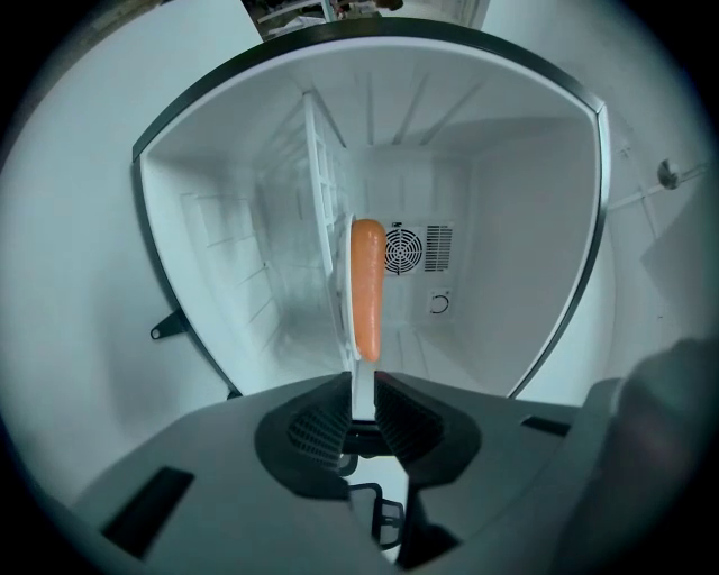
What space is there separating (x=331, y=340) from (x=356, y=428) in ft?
0.59

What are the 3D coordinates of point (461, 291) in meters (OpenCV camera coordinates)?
(0.211, 0.007, 0.324)

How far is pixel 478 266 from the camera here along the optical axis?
263 millimetres

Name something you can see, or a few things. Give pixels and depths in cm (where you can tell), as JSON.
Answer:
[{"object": "orange food", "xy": [366, 286], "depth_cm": 18.4}, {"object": "fan grille", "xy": [402, 248], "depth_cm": 29.7}, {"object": "plate", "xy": [349, 337]}]

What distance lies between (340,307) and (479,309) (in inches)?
9.94

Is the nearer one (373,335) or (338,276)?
(338,276)

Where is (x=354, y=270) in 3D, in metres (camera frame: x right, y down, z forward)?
(-0.006, -0.019, 0.177)

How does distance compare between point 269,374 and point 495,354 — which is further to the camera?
point 269,374

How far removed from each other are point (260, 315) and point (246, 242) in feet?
0.41

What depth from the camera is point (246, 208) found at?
0.780ft

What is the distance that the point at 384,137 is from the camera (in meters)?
0.18

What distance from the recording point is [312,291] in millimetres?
340

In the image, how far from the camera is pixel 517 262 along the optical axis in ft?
0.56

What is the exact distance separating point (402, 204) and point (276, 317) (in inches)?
12.32

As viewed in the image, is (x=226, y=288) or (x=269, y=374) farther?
(x=269, y=374)

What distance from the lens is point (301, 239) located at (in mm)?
293

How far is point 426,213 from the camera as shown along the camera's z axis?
0.27 meters

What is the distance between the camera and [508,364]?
0.19m
